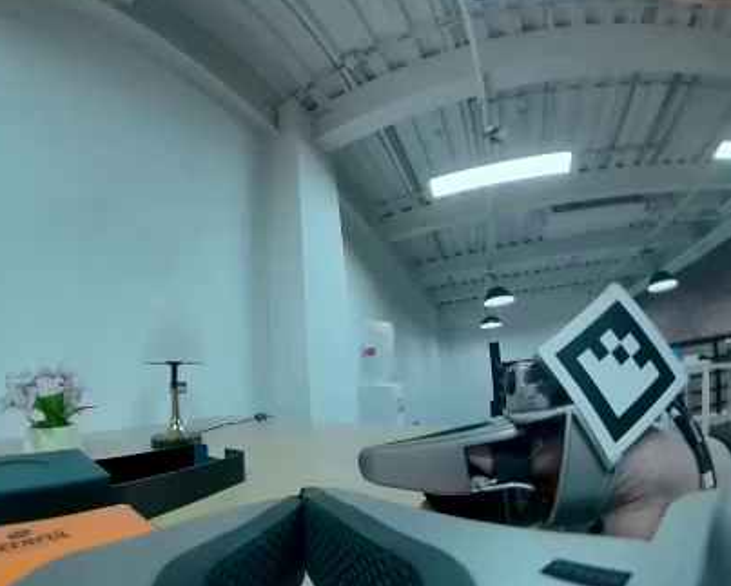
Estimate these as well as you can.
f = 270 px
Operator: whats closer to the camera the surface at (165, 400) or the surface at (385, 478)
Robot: surface at (385, 478)
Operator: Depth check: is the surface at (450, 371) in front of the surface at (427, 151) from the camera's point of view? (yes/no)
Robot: no
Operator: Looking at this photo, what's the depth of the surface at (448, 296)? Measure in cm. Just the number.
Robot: 519
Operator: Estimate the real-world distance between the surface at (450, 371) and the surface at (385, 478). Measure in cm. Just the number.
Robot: 513
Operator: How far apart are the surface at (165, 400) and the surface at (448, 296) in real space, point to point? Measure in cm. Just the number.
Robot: 499
